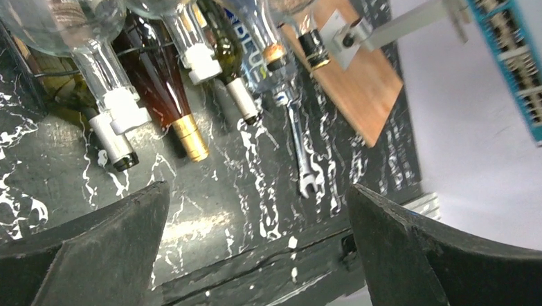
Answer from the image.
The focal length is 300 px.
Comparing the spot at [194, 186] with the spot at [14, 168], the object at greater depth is the spot at [194, 186].
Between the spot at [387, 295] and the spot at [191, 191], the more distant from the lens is the spot at [191, 191].
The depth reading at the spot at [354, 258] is 63 cm.
